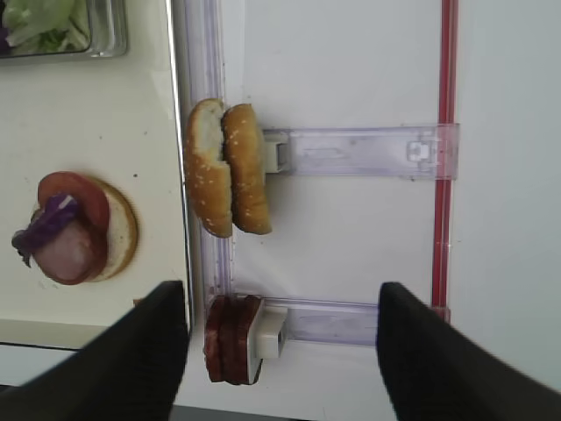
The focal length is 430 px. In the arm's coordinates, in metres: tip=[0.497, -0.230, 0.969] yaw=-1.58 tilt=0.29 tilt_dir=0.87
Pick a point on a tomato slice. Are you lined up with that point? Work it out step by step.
Tomato slice: at (74, 184)
Going straight down, the gripper lands at: (342, 191)
Offset right in the picture ≈ -0.196 m
Offset up in the picture ≈ 0.001 m
Picture right, in the arm's axes = (cos(yaw), sin(yaw)) = (cos(-1.58), sin(-1.58)) = (-0.009, -1.000)
Picture up, in the arm's axes = (-sin(yaw), cos(yaw)) = (1.000, -0.009)
Move = offset right * picture right + offset up * picture up = -0.196 * (-0.009, -1.000) + 0.001 * (1.000, -0.009) = (0.003, 0.196) m
New position = tip + move = (0.497, -0.230) + (0.003, 0.196) = (0.500, -0.034) m
Length of the move = sqrt(0.003^2 + 0.196^2) = 0.196 m
Lined up (within 0.02 m)? 0.196 >= 0.02, so no
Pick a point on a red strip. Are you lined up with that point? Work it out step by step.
Red strip: at (449, 39)
Going straight down, the gripper lands at: (342, 191)
Offset right in the picture ≈ 0.065 m
Offset up in the picture ≈ 0.105 m
Picture right, in the arm's axes = (cos(yaw), sin(yaw)) = (cos(-1.58), sin(-1.58)) = (-0.009, -1.000)
Picture up, in the arm's axes = (-sin(yaw), cos(yaw)) = (1.000, -0.009)
Move = offset right * picture right + offset up * picture up = 0.065 * (-0.009, -1.000) + 0.105 * (1.000, -0.009) = (0.104, -0.066) m
New position = tip + move = (0.497, -0.230) + (0.104, -0.066) = (0.601, -0.296) m
Length of the move = sqrt(0.104^2 + (-0.066)^2) = 0.123 m
Lined up (within 0.02 m)? 0.123 >= 0.02, so no
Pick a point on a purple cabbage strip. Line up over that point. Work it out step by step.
Purple cabbage strip: at (61, 210)
Going straight down, the gripper lands at: (342, 191)
Offset right in the picture ≈ -0.197 m
Offset up in the picture ≈ -0.015 m
Picture right, in the arm's axes = (cos(yaw), sin(yaw)) = (cos(-1.58), sin(-1.58)) = (-0.009, -1.000)
Picture up, in the arm's axes = (-sin(yaw), cos(yaw)) = (1.000, -0.009)
Move = offset right * picture right + offset up * picture up = -0.197 * (-0.009, -1.000) + (-0.015) * (1.000, -0.009) = (-0.013, 0.197) m
New position = tip + move = (0.497, -0.230) + (-0.013, 0.197) = (0.484, -0.033) m
Length of the move = sqrt((-0.013)^2 + 0.197^2) = 0.197 m
Already lined up (within 0.02 m)? 0.197 >= 0.02, so no
